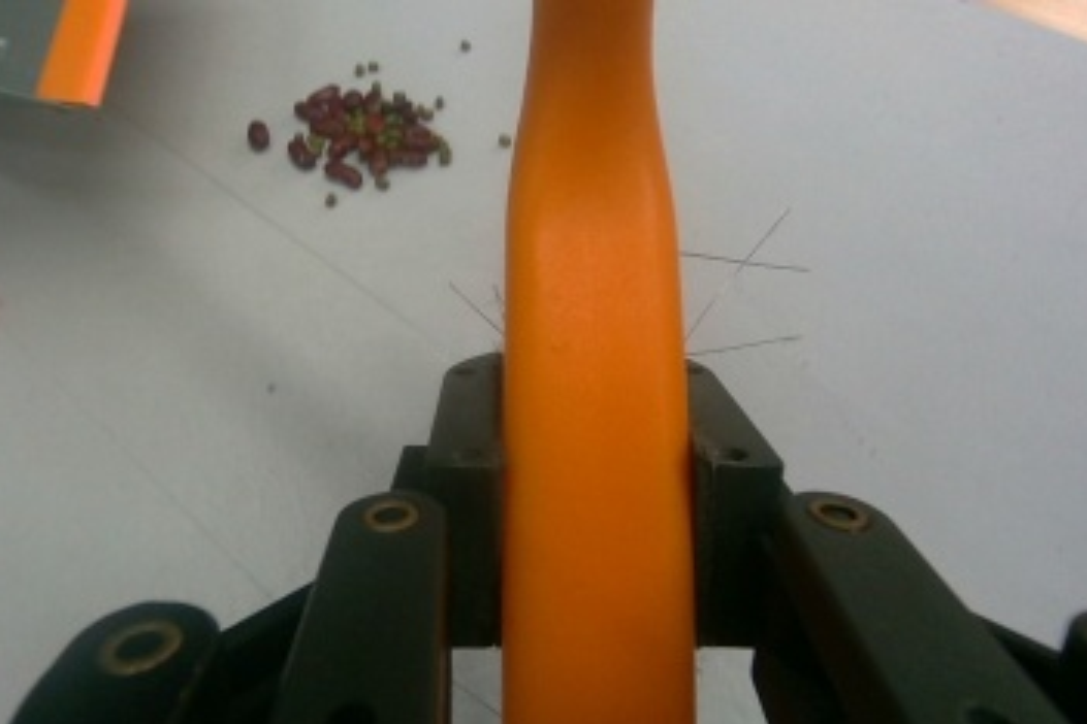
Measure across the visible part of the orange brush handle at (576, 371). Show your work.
Physical span ≈ 2.2 cm
Opposite edges: (506, 371), (682, 371)
Span in the image = 682 − 506 = 176 px
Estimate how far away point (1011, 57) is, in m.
0.295
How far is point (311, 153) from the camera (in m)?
0.268
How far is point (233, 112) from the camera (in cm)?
28.4
